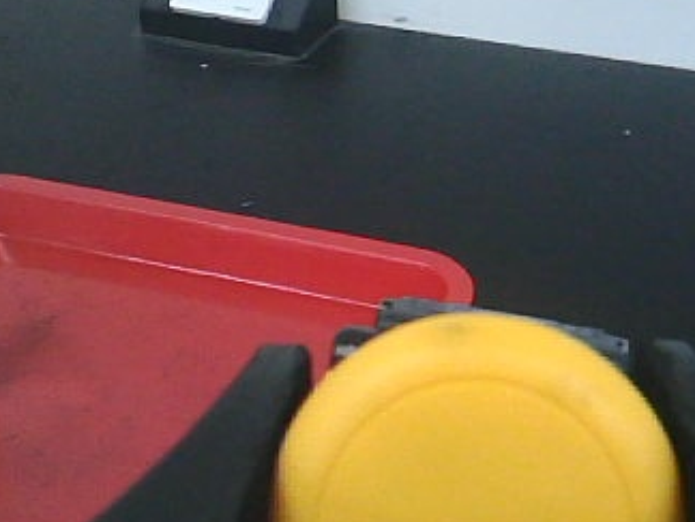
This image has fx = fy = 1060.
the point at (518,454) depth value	9.7 cm.
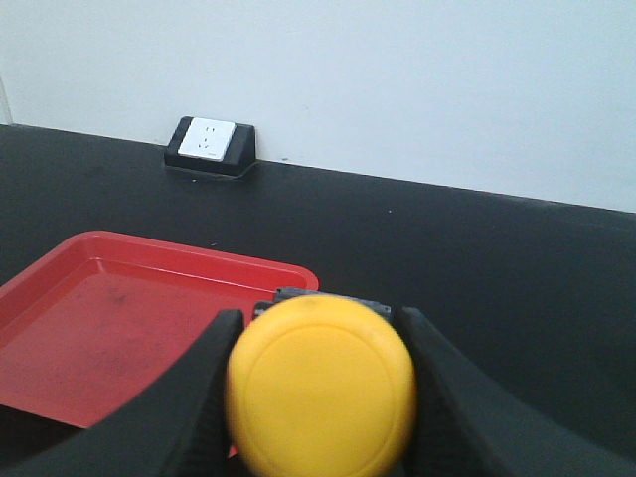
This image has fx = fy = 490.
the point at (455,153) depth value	86.1 cm.
